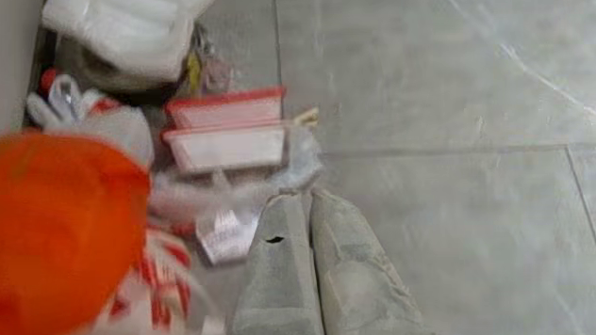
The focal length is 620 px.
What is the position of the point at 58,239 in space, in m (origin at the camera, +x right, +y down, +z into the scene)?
(-0.191, 0.057, 0.472)

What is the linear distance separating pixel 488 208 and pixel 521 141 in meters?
0.129

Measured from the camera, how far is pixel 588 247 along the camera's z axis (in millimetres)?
840

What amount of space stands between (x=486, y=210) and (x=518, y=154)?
0.110 meters

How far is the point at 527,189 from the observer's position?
88.9 cm

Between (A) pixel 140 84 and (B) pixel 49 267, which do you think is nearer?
(B) pixel 49 267

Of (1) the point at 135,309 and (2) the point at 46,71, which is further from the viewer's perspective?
(2) the point at 46,71

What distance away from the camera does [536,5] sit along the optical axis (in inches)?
43.32

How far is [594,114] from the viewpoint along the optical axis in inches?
38.17

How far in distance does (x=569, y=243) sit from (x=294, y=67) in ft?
1.585

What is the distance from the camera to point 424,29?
1.061 meters

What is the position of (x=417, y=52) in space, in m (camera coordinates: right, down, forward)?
(0.190, -0.182, 1.031)

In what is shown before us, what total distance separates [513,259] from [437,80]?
31.8cm

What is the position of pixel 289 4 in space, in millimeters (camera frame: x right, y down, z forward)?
(-18, -276, 1088)

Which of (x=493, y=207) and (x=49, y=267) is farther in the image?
(x=493, y=207)

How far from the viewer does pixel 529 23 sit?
42.31 inches

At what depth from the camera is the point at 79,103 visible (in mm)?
853

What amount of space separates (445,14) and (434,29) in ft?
0.137

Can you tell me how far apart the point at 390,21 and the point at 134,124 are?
54.6 cm

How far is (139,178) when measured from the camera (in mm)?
605

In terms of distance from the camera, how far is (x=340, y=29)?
105.6cm
